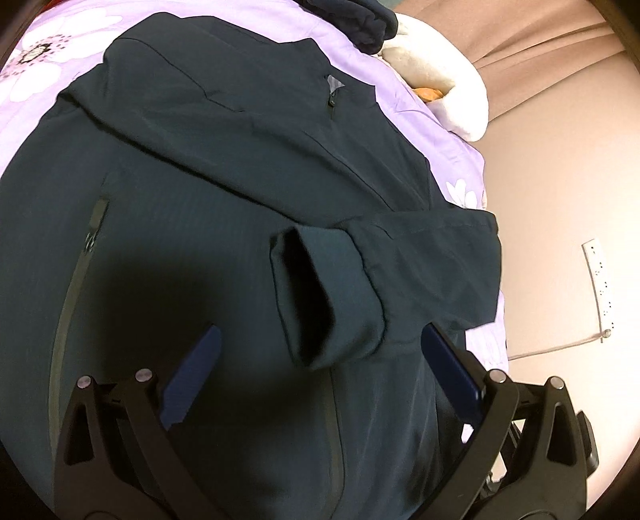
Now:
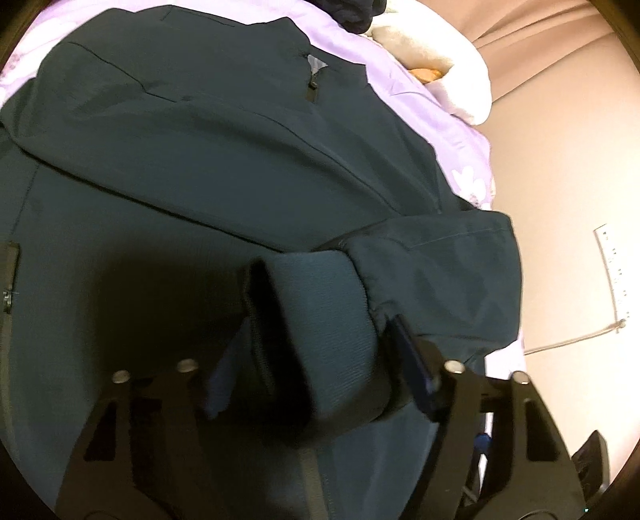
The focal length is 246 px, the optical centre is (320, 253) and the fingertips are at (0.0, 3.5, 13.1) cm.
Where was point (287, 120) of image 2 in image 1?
[313, 132]
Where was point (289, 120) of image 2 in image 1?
[315, 132]
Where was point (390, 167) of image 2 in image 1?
[390, 174]
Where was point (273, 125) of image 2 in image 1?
[304, 136]
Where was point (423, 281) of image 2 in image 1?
[402, 260]
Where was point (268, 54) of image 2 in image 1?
[297, 73]
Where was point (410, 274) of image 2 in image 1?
[392, 253]
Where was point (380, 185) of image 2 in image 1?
[382, 187]
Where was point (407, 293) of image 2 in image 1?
[390, 266]
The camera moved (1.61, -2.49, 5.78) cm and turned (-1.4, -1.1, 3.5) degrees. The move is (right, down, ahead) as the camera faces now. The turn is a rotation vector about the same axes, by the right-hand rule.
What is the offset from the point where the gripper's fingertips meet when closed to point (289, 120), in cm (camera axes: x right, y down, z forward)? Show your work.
Same point in image 1: (315, 132)
Lens distortion: too large to triangulate
Estimated depth ≈ 16.6 cm
Right of the camera ≈ -2.4 cm
Down from the camera ≈ -10.1 cm
Offset = (right, down, depth) - fingertips = (-2.4, -10.1, 16.6) - (0.0, 3.5, 13.1) = (-2.4, -13.6, 3.5) cm
Between the fingers? no
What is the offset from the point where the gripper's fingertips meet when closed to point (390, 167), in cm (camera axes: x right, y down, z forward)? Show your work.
Same point in image 1: (390, 174)
Lens distortion: small
Corrected for the turn = (390, 174) rotated by (1.4, 1.1, -3.5) degrees = (391, 163)
Shift in y = 163 - 167 = -4 px, too small to triangulate
Estimated depth ≈ 21.9 cm
Right of the camera ≈ 6.7 cm
Down from the camera ≈ -8.3 cm
Offset = (right, down, depth) - fingertips = (6.7, -8.3, 21.9) - (0.0, 3.5, 13.1) = (6.7, -11.8, 8.8) cm
Between the fingers? no
